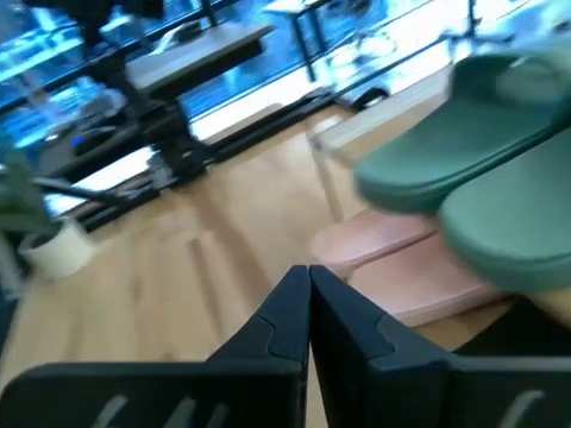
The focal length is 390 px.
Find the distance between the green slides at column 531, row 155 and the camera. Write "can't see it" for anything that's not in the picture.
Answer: Approximately 245 mm.
